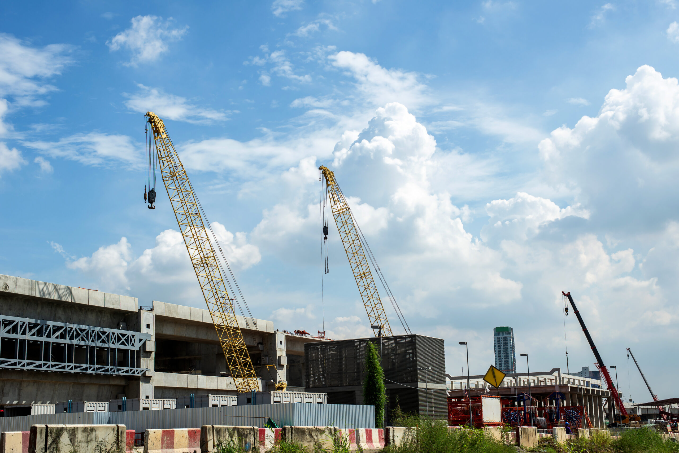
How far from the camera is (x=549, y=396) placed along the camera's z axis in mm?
65625

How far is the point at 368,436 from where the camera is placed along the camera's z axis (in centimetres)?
2369

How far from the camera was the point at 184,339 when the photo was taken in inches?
2948

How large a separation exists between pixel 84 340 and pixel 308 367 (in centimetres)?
2148

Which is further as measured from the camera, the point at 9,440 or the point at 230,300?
the point at 230,300

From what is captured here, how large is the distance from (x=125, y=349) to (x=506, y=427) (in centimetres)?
4358

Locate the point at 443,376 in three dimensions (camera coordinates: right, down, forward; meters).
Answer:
(10.30, 14.83, 61.72)

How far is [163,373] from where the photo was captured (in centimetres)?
6581

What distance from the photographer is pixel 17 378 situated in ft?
174

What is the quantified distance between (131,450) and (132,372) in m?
47.3

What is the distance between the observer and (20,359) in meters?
53.7

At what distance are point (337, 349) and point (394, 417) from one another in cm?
999

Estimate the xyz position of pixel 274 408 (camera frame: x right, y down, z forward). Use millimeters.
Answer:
(-3004, 8417, 28891)

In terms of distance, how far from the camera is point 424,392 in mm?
56938

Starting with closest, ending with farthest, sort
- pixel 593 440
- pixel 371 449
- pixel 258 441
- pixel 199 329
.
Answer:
pixel 258 441 → pixel 371 449 → pixel 593 440 → pixel 199 329

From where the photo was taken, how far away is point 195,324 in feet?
239

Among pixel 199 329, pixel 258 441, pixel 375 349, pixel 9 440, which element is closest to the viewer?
pixel 9 440

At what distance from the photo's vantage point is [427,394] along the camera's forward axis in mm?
57156

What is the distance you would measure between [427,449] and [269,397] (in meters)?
19.5

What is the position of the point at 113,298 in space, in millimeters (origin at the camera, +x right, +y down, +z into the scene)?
(-22126, 7042, 61094)

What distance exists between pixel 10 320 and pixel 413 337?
114 ft

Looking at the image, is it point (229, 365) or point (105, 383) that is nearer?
point (105, 383)

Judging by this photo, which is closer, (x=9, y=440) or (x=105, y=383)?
(x=9, y=440)
